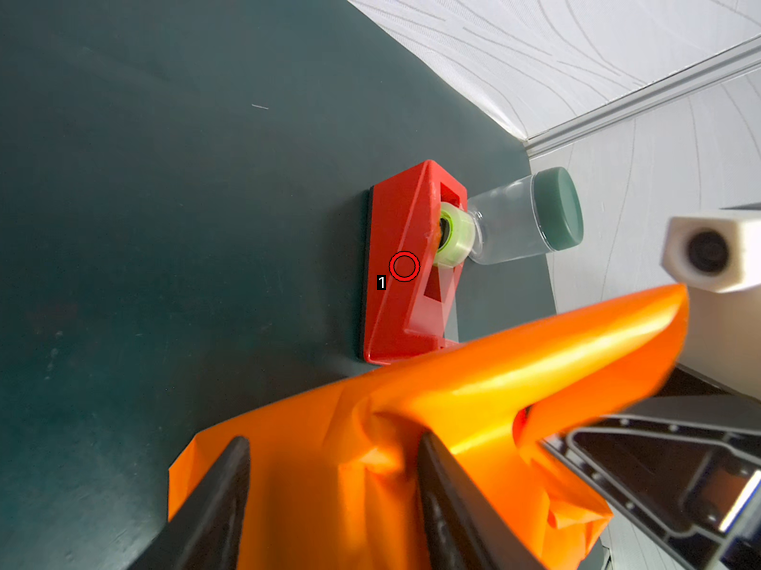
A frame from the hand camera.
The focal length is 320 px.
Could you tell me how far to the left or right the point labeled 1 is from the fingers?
From here, 0.057 m right.
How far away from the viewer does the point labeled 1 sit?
The depth is 0.246 m.
